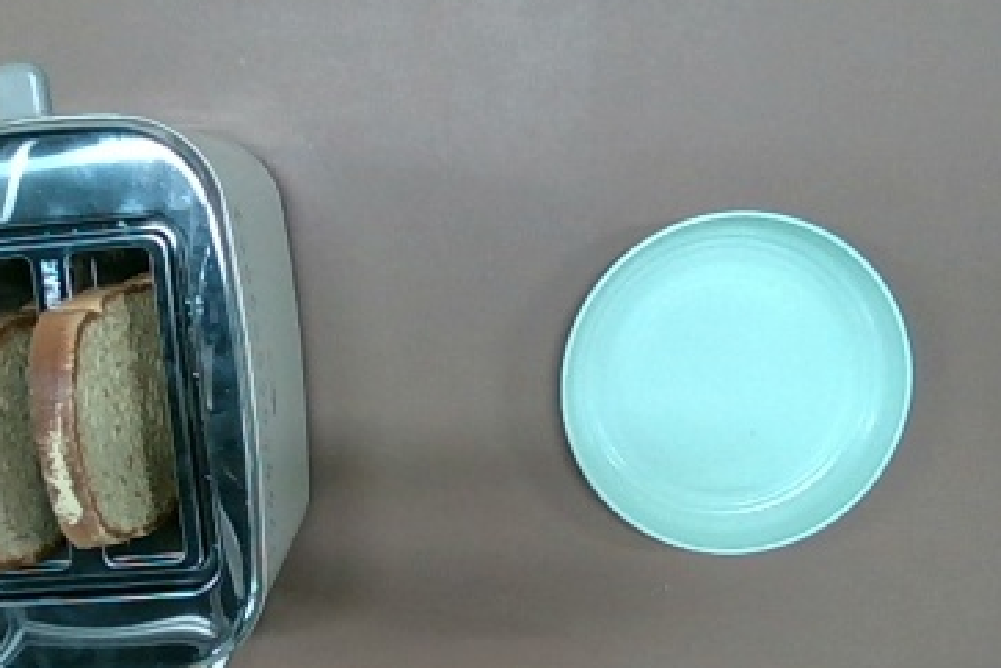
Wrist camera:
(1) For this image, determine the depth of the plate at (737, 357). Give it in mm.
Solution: 617 millimetres
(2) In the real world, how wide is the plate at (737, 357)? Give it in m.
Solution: 0.198 metres
